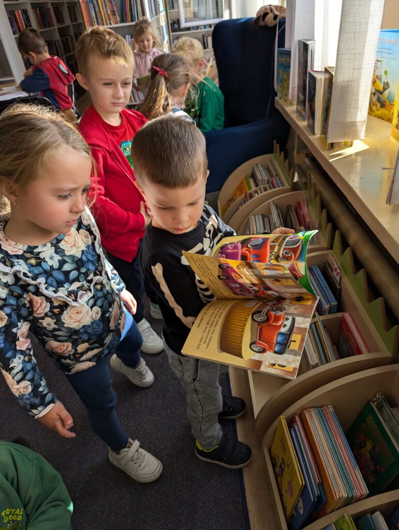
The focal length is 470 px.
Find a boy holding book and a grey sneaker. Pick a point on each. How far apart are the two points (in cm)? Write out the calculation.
Boy holding book: at (174, 275), depth ≈ 105.4 cm
Grey sneaker: at (136, 462), depth ≈ 143.2 cm
Offset across the image ≈ 59.9 cm
Depth offset = 143.2 - 105.4 = 37.8 cm
Straight-line distance = sqrt(offset across the image^2 + depth offset^2) = sqrt(59.9^2 + 37.8^2) = 70.8 cm
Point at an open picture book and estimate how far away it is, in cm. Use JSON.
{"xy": [255, 303], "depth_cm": 105.5}
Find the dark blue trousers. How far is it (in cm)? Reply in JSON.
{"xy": [104, 390], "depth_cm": 125.4}
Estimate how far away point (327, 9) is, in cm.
156.2
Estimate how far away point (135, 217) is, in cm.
158.3
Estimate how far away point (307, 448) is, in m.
1.158
